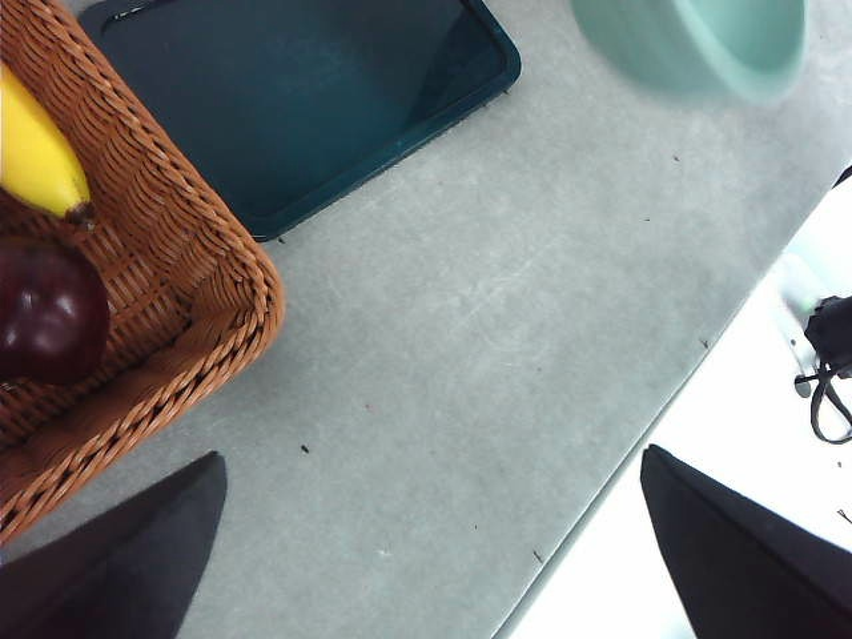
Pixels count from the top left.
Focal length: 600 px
fingertips to the maroon ball near (47,313) along approach axis - 12.4 cm.
fingertip-to-banana near (33,152) lateral offset - Left 18.2 cm.
depth at the banana near (33,152) - 27.3 cm.
